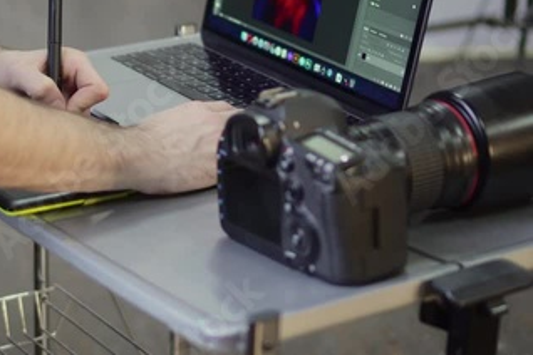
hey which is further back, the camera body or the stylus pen The stylus pen.
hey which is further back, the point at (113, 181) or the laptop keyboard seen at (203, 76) The laptop keyboard seen at (203, 76).
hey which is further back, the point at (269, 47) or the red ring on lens The point at (269, 47).
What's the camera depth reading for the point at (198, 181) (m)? About 1.61 m.
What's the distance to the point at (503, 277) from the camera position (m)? About 1.46 m.
